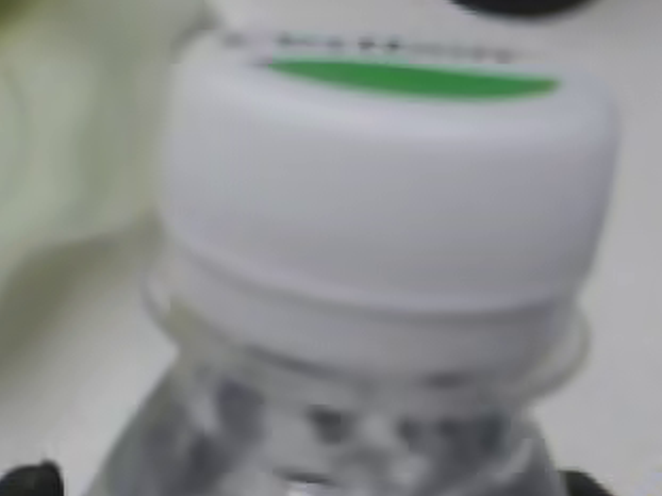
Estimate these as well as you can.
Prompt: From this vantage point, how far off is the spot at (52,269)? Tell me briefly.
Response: Estimated at 0.308 m.

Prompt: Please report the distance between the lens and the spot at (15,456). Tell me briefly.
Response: 0.283 m or so.

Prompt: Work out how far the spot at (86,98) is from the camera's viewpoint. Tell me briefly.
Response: 0.328 m from the camera.

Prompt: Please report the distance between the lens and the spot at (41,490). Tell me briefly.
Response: 0.108 m from the camera.

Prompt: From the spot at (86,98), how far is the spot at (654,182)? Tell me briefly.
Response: It comes to 0.177 m.

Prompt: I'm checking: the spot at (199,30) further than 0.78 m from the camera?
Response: Nope

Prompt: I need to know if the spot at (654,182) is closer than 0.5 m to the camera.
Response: Yep

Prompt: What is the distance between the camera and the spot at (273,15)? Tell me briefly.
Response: The spot at (273,15) sits about 0.352 m away.

